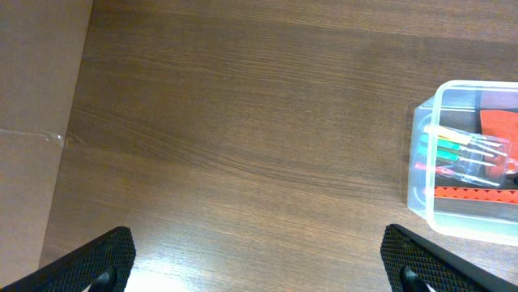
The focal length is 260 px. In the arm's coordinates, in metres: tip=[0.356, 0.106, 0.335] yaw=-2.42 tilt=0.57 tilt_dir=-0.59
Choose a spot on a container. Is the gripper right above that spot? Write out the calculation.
Container: pixel (472, 215)
Where the gripper would land: (293, 187)
Error right in the image ~ 0.265 m
Error up in the image ~ -0.038 m
Image right, in the arm's axes = (cos(yaw), sin(yaw)) = (cos(-2.42), sin(-2.42)) = (-0.751, -0.661)
Image up, in the arm's axes = (-sin(yaw), cos(yaw)) = (0.661, -0.751)
Move = error right * image right + error up * image up = 0.265 * (-0.751, -0.661) + (-0.038) * (0.661, -0.751) = (-0.224, -0.147) m
New position = tip + move = (0.356, 0.106) + (-0.224, -0.147) = (0.132, -0.041) m
Length of the move = sqrt((-0.224)**2 + (-0.147)**2) = 0.268 m
Lined up (within 0.02 m)? 0.268 >= 0.02, so no
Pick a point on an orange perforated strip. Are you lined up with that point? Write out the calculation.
Orange perforated strip: pixel (500, 195)
Where the gripper would land: (293, 187)
Error right in the image ~ 0.296 m
Error up in the image ~ -0.007 m
Image right, in the arm's axes = (cos(yaw), sin(yaw)) = (cos(-2.42), sin(-2.42)) = (-0.751, -0.661)
Image up, in the arm's axes = (-sin(yaw), cos(yaw)) = (0.661, -0.751)
Move = error right * image right + error up * image up = 0.296 * (-0.751, -0.661) + (-0.007) * (0.661, -0.751) = (-0.227, -0.190) m
New position = tip + move = (0.356, 0.106) + (-0.227, -0.190) = (0.129, -0.084) m
Length of the move = sqrt((-0.227)**2 + (-0.190)**2) = 0.296 m
Lined up (within 0.02 m)? 0.296 >= 0.02, so no
